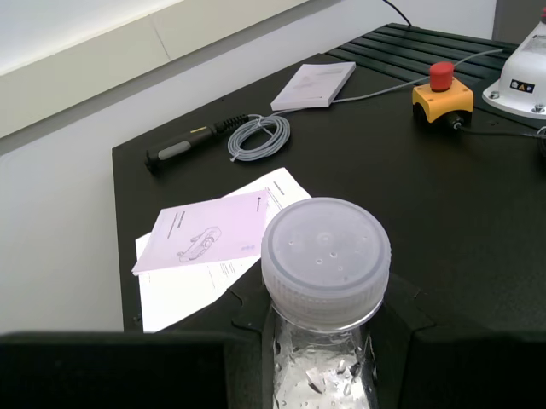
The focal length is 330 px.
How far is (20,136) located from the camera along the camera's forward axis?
0.835 m

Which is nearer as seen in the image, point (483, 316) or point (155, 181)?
point (483, 316)

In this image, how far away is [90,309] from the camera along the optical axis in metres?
1.134

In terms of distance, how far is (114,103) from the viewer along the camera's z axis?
903mm

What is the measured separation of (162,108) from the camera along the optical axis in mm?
962

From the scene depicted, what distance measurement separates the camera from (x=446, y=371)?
0.049 metres

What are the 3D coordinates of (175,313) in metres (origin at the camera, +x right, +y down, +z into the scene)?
(-0.140, 0.144, 0.439)

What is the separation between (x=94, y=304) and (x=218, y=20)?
3.270ft

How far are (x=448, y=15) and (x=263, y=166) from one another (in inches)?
43.14

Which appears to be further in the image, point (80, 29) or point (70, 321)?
point (70, 321)

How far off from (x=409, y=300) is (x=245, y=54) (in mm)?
1051

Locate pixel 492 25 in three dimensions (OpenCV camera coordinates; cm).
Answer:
(87.7, -74.6, 136.7)

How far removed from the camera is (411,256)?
40.5 cm

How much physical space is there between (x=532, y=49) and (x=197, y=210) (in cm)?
61.5

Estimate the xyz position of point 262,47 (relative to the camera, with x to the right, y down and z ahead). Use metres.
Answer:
(-0.058, -0.482, 1.009)

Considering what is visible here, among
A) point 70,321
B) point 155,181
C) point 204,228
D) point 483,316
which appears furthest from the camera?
point 70,321

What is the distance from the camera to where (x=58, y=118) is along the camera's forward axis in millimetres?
857

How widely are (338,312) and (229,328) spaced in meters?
0.026

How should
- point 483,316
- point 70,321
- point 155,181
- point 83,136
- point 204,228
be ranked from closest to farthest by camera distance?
point 483,316 < point 204,228 < point 155,181 < point 83,136 < point 70,321

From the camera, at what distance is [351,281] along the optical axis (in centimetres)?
7.2

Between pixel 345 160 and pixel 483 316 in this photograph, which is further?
pixel 345 160

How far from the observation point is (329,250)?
7.8 centimetres

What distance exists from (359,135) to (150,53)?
0.616m
